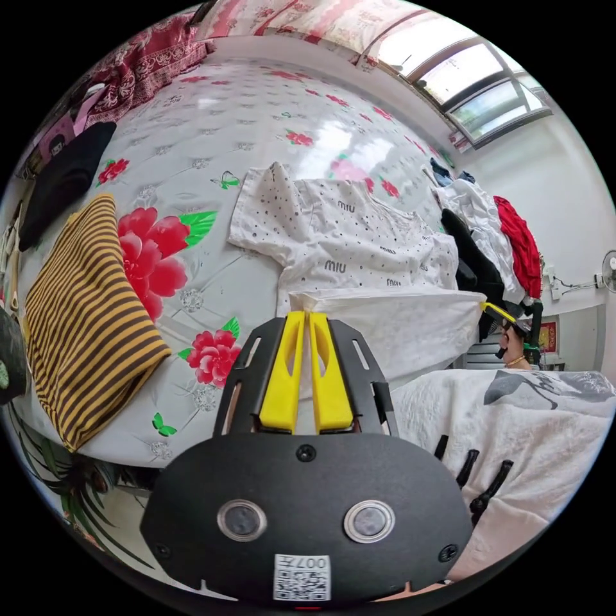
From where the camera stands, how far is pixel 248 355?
8.5 centimetres

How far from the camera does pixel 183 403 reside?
0.577 ft

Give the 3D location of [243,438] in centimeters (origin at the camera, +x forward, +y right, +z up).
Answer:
(4.9, -2.2, -4.1)

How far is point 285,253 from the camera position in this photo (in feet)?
0.84

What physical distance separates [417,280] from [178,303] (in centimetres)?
47.2

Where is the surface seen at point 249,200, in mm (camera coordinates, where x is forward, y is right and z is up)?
(254, -97, 184)

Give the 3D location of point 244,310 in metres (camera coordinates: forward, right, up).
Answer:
(0.229, -0.086, 0.003)

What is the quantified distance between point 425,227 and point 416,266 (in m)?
0.20

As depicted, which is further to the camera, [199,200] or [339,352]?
[199,200]

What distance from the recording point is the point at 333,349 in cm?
9.4

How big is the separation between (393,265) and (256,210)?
278 mm

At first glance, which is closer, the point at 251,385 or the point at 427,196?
the point at 251,385

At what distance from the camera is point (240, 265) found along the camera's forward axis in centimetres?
23.5

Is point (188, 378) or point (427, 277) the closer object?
point (188, 378)

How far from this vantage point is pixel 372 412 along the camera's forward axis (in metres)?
0.06

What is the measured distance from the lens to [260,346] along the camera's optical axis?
91 mm

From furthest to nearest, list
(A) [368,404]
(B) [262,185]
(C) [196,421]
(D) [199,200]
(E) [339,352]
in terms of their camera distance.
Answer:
(B) [262,185] → (D) [199,200] → (C) [196,421] → (E) [339,352] → (A) [368,404]

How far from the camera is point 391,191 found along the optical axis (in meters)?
0.43

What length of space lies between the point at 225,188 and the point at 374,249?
0.936ft

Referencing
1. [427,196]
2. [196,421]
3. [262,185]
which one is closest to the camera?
[196,421]

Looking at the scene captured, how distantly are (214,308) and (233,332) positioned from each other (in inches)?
1.55

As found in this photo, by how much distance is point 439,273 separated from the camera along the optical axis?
42.4cm

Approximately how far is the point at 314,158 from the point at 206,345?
1.457 feet
